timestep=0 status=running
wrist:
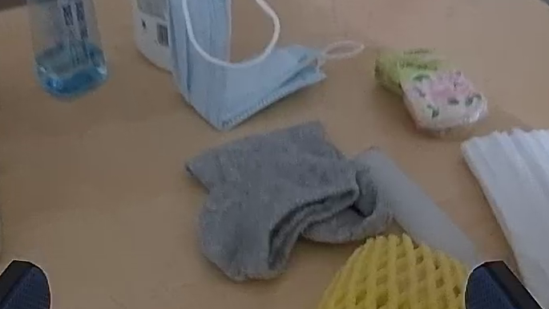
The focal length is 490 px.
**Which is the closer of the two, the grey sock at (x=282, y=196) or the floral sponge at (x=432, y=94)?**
grey sock

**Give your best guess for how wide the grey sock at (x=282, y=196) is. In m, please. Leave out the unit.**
0.084

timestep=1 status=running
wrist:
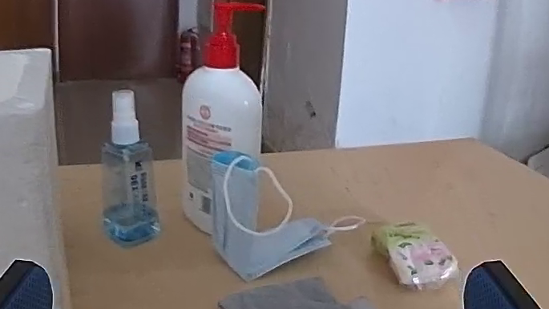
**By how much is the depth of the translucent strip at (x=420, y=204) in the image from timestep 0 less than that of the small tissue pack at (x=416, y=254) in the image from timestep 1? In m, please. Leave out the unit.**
0.133

